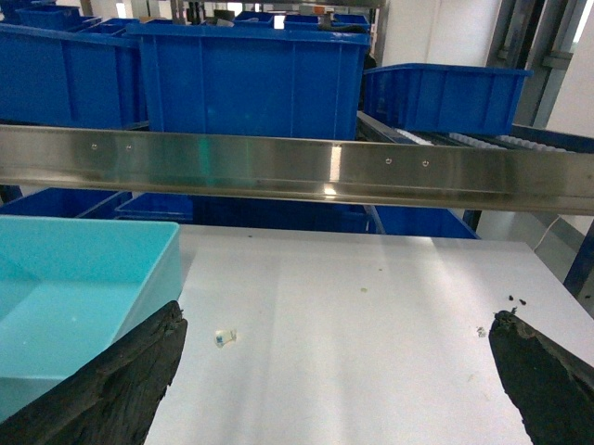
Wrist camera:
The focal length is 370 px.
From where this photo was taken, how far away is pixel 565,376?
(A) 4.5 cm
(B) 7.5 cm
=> (B) 7.5 cm
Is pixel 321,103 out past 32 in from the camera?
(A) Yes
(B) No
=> (B) No
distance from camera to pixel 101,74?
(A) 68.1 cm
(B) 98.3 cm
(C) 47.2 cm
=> (A) 68.1 cm
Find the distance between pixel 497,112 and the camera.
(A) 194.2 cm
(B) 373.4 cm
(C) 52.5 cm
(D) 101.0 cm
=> (D) 101.0 cm
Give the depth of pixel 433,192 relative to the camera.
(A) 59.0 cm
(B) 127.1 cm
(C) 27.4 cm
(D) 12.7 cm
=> (A) 59.0 cm
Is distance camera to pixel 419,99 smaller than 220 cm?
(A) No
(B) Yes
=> (B) Yes
